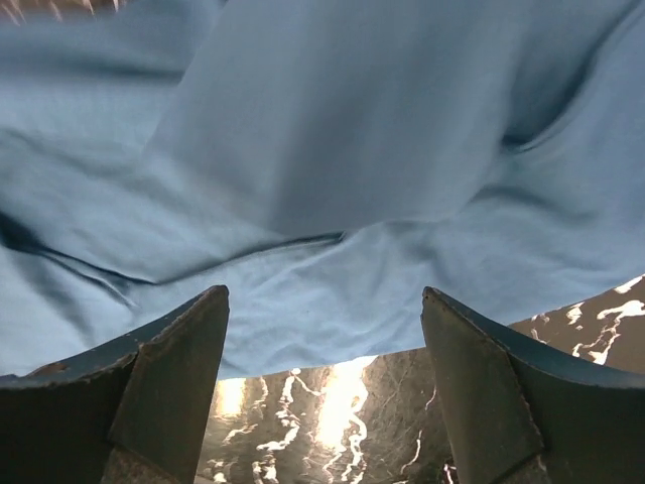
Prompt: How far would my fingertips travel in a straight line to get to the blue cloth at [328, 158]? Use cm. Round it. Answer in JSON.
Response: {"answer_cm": 8}

